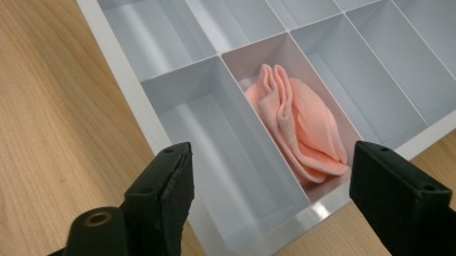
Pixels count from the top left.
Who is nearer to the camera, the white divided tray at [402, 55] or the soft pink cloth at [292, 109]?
the soft pink cloth

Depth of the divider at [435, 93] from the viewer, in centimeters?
25 cm

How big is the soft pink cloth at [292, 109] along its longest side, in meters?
0.10 m

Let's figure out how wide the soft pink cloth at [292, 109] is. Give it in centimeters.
4 cm

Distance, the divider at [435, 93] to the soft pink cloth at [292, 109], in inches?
6 in

